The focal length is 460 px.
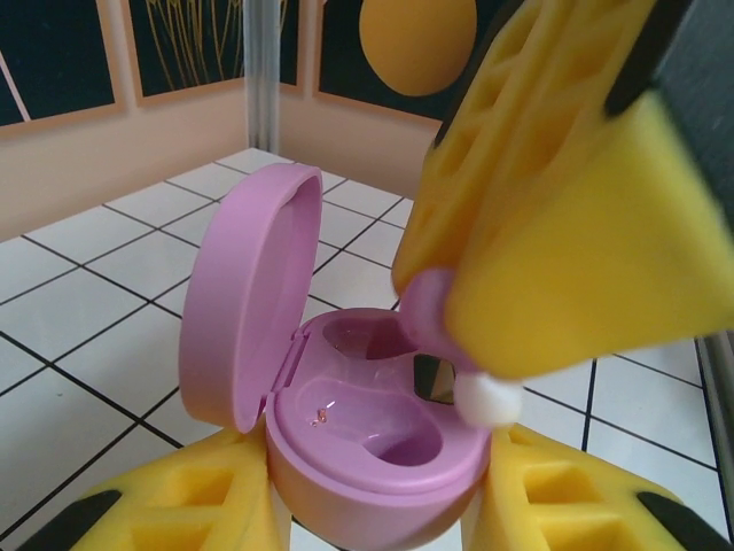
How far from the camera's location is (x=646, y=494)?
0.203 ft

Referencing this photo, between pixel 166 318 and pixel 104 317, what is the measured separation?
0.178ft

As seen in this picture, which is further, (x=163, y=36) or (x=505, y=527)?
(x=163, y=36)

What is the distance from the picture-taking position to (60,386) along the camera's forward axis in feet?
1.13

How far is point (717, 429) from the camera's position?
388mm

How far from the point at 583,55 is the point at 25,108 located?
0.58 m

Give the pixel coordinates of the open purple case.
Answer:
[367, 449]

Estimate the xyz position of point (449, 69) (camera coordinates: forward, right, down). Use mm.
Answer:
(650, 121, -300)

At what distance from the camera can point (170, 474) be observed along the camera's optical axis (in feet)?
0.22

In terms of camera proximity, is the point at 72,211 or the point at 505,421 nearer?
the point at 505,421

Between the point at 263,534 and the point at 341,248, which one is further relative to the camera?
the point at 341,248

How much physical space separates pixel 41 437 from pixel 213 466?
0.32m

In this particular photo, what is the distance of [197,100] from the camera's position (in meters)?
0.68

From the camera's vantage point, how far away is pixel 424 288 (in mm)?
71

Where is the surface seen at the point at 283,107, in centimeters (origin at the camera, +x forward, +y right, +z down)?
(79.8, -14.3, -30.1)

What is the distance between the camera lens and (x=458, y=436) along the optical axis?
0.07m

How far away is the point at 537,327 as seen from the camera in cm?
6.4

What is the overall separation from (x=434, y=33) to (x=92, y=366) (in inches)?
23.29
